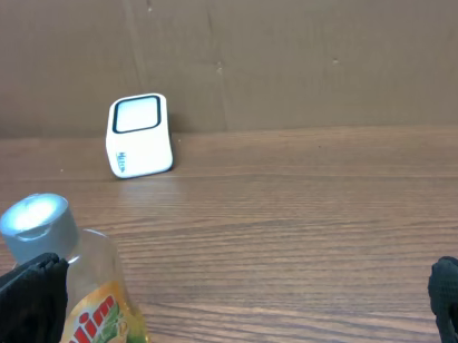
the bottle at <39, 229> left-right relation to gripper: left
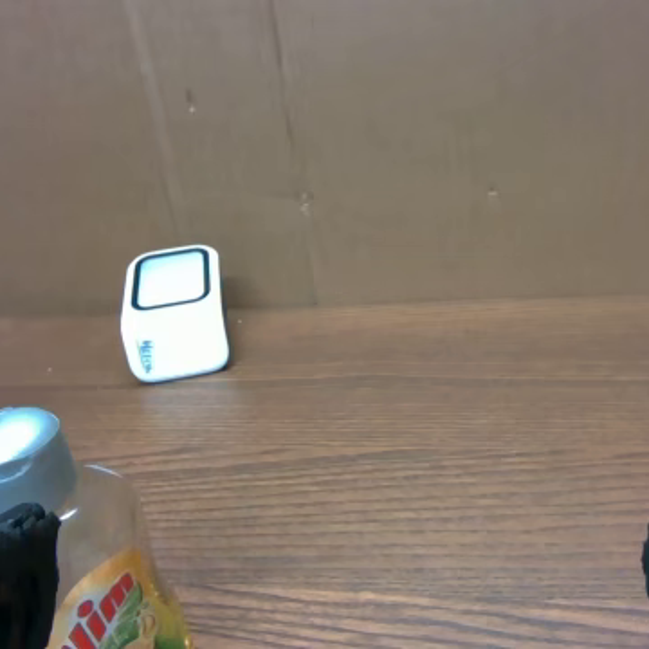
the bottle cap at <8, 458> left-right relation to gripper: left
